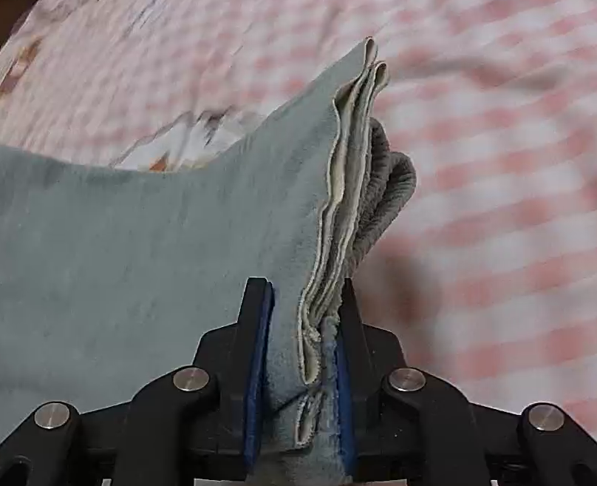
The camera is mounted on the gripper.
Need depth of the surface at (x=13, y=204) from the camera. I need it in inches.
about 9.4 in
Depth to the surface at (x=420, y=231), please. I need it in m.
about 0.236 m
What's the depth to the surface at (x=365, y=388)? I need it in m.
about 0.079 m
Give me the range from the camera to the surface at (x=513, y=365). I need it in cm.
about 18.0 cm
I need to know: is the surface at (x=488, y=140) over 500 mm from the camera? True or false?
false
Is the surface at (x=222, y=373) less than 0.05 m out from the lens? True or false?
false
